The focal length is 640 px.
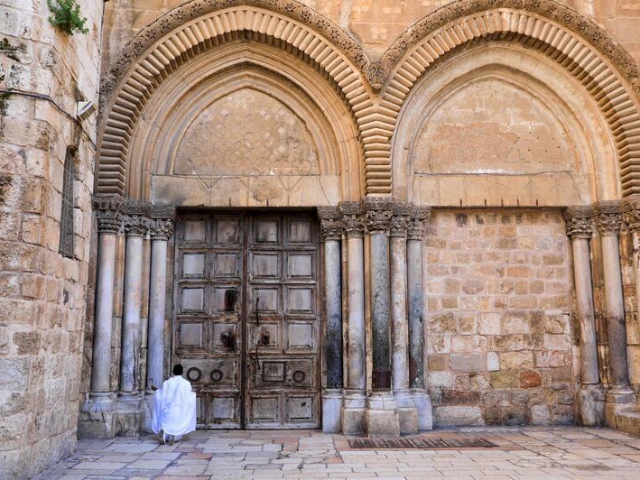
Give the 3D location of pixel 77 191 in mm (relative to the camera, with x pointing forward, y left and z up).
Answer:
(6875, 2622, 521)

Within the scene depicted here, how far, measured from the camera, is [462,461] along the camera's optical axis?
21.4ft

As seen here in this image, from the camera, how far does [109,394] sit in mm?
8109

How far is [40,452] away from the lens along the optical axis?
582 cm

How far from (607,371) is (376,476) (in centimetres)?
456

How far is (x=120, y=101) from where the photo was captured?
8.53 meters

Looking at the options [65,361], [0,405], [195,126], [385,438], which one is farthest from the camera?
[195,126]

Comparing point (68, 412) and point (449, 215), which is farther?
point (449, 215)

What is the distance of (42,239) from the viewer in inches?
228

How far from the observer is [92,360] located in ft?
26.8

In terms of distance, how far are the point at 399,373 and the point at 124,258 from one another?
3.97 meters

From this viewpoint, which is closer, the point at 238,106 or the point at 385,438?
the point at 385,438

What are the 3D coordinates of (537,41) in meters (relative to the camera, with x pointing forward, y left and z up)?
(9.22, -3.12, 2.86)

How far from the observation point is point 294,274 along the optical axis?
360 inches

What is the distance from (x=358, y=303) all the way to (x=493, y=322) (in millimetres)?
1996

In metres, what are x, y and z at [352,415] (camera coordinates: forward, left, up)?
(8.22, -0.42, -2.26)

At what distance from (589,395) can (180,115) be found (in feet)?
22.6

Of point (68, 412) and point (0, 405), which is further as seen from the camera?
point (68, 412)

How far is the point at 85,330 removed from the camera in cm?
812

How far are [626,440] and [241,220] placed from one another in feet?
18.7

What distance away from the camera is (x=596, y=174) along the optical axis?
9291mm

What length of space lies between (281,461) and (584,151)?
625 centimetres

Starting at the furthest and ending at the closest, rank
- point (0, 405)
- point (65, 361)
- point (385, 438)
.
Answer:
point (385, 438)
point (65, 361)
point (0, 405)
